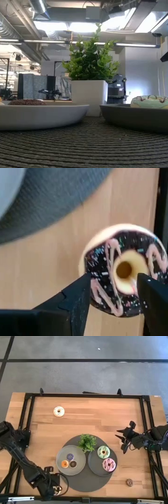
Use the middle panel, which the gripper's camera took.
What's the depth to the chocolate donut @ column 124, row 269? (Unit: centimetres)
About 12.6 centimetres
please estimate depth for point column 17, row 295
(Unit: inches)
About 5.6 inches
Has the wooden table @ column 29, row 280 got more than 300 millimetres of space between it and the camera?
No
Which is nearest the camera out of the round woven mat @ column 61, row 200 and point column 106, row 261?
Point column 106, row 261
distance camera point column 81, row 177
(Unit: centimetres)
About 13.5 centimetres
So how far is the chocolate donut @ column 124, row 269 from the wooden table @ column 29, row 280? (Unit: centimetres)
About 8.6 centimetres
